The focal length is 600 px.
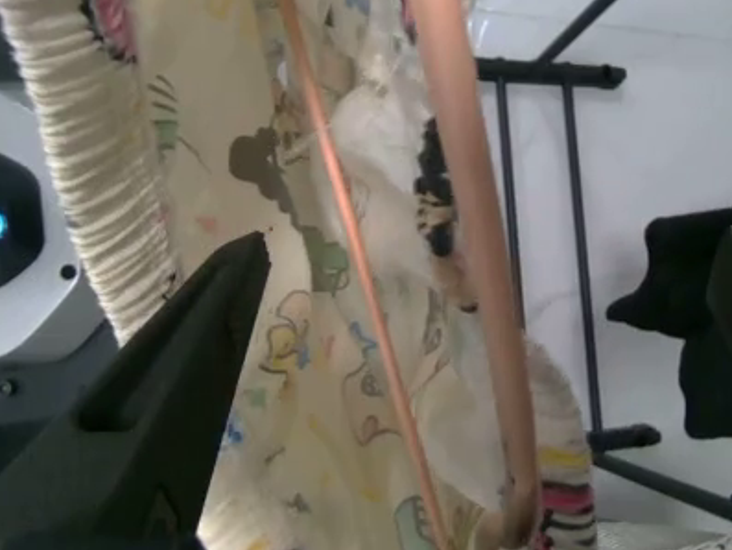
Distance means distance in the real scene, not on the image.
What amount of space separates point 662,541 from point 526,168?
0.70 meters

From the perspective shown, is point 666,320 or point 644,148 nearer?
point 666,320

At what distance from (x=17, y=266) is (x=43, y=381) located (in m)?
0.06

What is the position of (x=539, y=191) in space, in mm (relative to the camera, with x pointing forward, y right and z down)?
(1125, 338, -164)

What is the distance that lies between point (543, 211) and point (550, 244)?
66mm

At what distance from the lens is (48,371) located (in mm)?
325

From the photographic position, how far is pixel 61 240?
31.4cm

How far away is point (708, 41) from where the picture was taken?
1196mm

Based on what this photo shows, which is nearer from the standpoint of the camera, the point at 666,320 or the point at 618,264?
the point at 666,320

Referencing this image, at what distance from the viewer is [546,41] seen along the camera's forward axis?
1144 millimetres

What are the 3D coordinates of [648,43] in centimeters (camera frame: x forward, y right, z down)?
(117.5, 59.5, -49.1)

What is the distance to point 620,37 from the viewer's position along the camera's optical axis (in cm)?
116.6

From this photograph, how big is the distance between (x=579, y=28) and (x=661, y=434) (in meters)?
0.78

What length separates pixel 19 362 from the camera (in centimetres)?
31.8

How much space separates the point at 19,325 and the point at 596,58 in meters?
1.16

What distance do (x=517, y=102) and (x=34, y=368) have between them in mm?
1009

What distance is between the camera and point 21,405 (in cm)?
32.4

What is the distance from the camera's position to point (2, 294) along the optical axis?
312 mm

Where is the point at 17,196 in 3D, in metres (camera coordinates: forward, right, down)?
(0.324, -0.175, -0.040)

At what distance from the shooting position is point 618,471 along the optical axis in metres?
0.88
